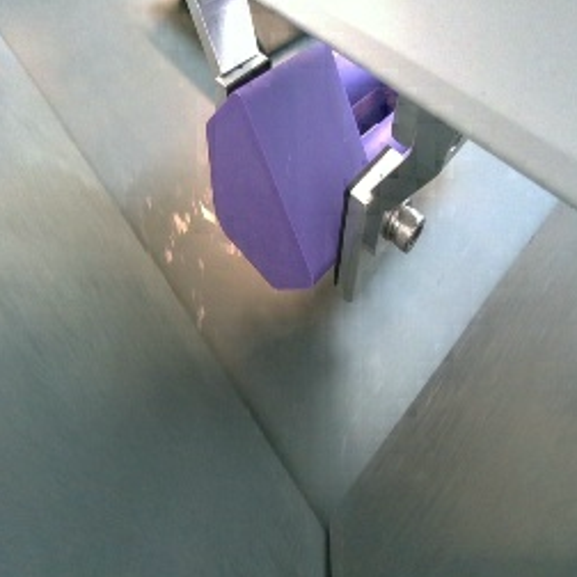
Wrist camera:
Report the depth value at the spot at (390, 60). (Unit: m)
0.071 m
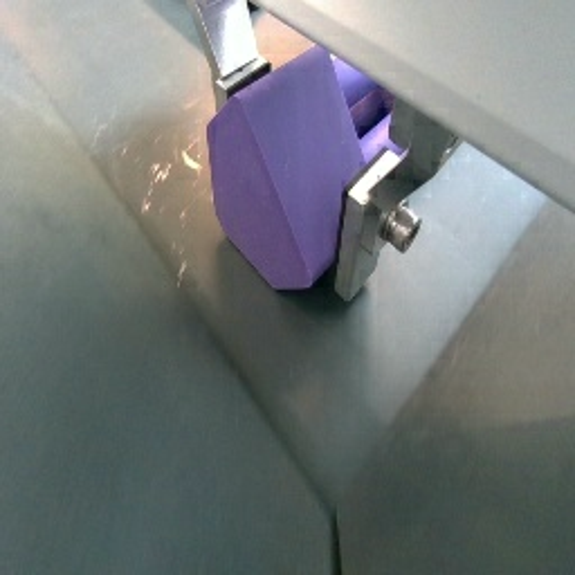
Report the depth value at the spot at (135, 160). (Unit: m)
0.175 m
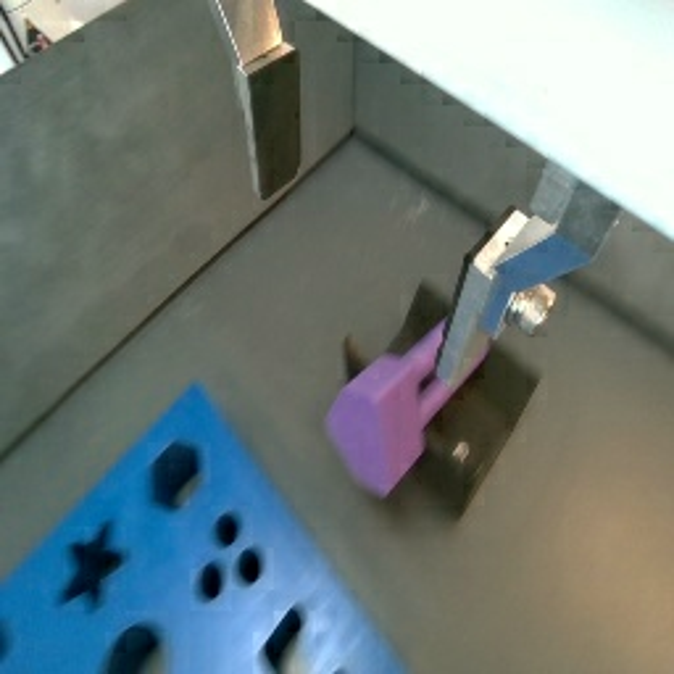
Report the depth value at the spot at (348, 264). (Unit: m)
0.453 m
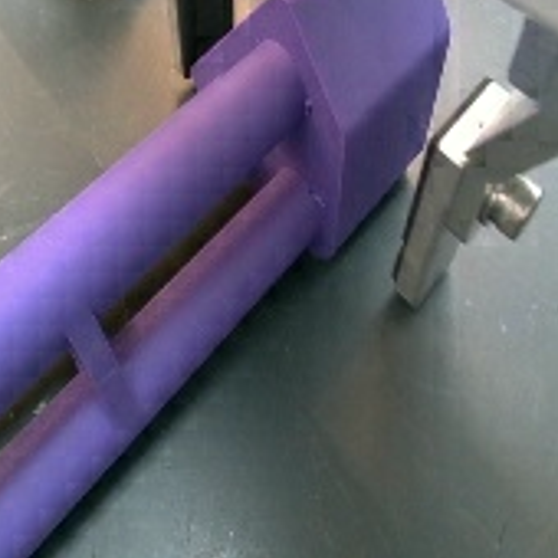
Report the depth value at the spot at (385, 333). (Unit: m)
0.131 m
